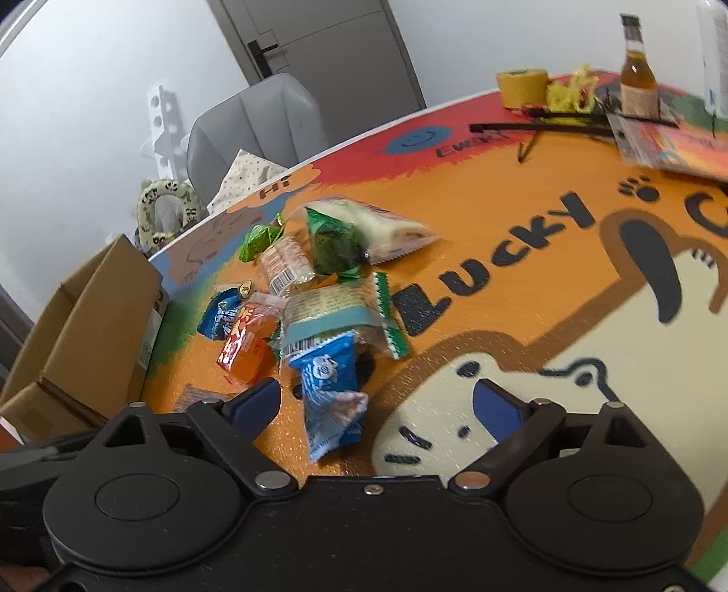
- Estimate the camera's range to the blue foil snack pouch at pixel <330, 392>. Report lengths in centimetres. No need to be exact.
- Estimated at 15 cm.
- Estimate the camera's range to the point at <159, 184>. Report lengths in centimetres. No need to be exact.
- Estimated at 132 cm.
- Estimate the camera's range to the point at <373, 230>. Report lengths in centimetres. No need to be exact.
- Estimated at 23 cm.
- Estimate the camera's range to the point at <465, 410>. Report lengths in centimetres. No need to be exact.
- Estimated at 15 cm.
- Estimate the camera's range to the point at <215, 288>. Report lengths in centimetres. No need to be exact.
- Estimated at 32 cm.
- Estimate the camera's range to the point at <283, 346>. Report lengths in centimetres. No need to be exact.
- Estimated at 19 cm.
